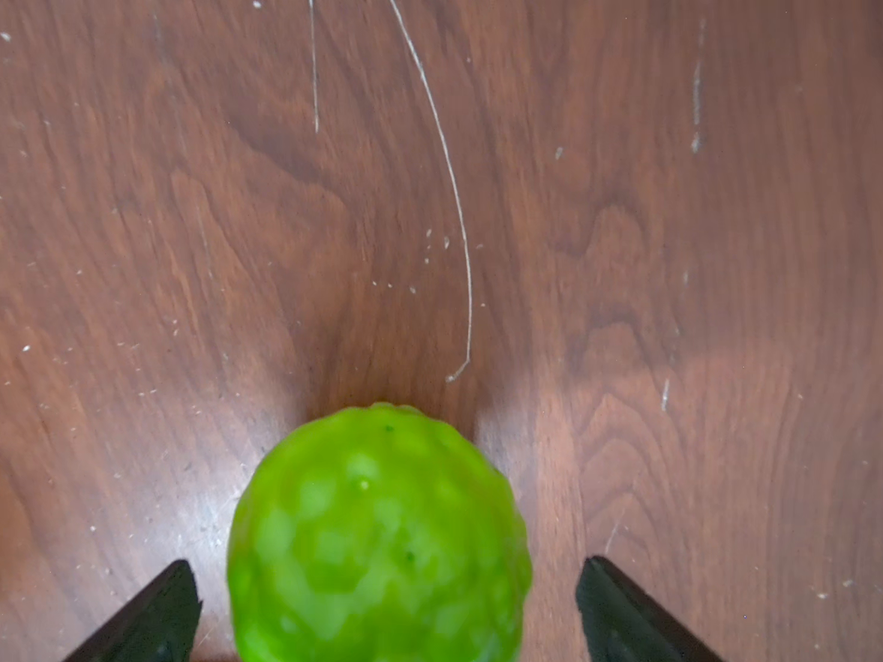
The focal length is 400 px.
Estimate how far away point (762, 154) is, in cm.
11.4
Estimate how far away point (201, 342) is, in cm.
12.5
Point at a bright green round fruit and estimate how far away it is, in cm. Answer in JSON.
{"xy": [381, 560], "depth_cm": 8.0}
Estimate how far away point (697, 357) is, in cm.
12.8
